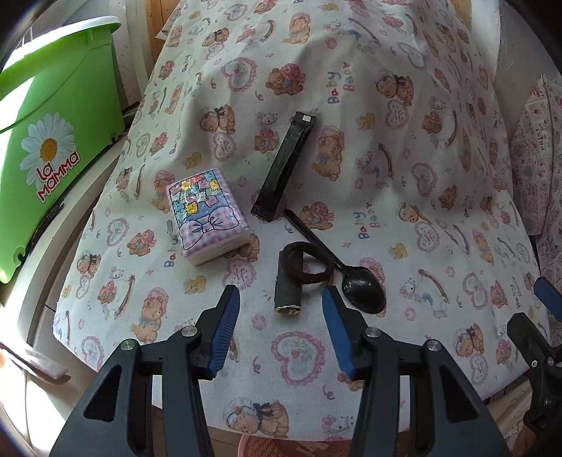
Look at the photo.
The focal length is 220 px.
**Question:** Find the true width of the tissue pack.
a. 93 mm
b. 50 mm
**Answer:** b

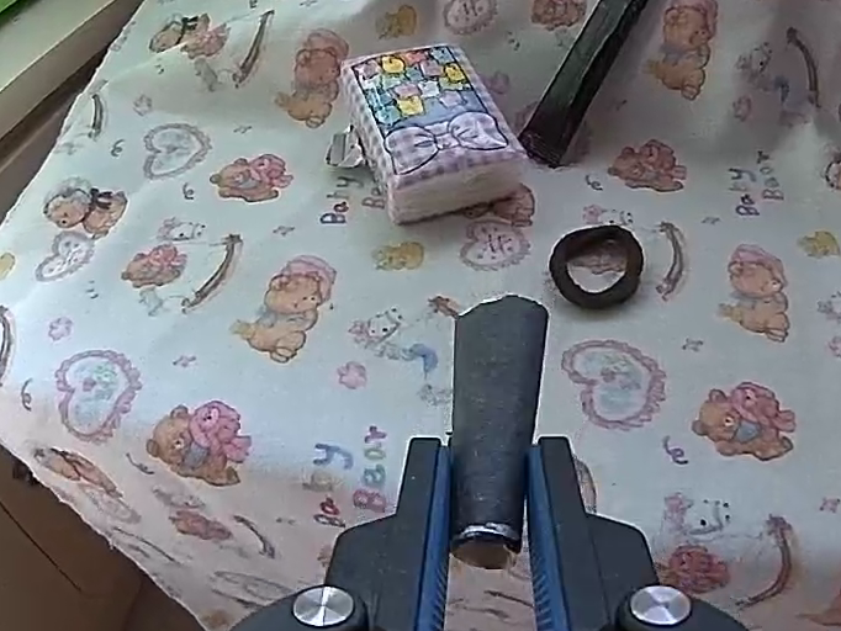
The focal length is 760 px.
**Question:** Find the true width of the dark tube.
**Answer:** 14 mm

